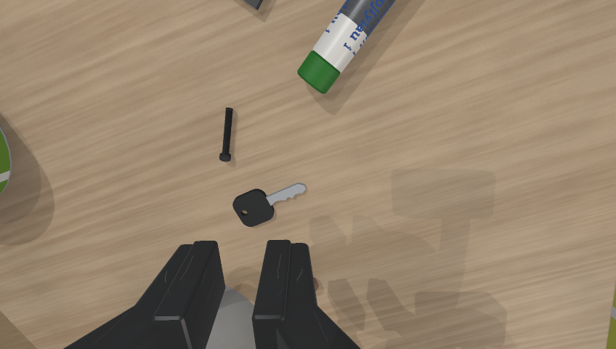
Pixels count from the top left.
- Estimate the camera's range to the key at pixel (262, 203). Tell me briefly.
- I'd say 17.6 cm.
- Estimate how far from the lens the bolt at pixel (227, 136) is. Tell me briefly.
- It's roughly 16.0 cm from the lens.
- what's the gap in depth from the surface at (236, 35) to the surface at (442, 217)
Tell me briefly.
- Estimated 3.5 cm.
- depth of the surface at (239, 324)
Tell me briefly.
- Roughly 18.8 cm from the viewpoint.
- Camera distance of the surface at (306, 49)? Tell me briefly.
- Somewhere near 14.7 cm.
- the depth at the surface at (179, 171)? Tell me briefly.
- I'd say 17.3 cm.
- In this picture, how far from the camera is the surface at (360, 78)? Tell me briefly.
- Close to 15.2 cm.
